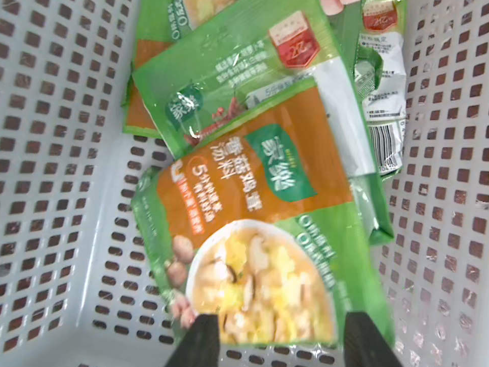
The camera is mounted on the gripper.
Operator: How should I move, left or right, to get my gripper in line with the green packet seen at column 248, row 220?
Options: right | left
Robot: left
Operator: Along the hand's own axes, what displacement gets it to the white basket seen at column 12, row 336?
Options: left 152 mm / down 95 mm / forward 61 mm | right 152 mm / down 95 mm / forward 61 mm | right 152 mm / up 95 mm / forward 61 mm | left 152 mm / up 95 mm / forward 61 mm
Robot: left 152 mm / down 95 mm / forward 61 mm
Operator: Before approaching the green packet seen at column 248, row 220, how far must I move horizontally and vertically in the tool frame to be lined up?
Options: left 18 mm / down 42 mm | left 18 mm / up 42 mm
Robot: left 18 mm / down 42 mm
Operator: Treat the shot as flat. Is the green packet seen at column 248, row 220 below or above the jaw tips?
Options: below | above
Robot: above
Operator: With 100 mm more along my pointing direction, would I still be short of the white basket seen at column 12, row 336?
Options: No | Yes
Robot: No
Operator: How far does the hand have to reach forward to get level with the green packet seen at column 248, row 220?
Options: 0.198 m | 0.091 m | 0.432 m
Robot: 0.091 m
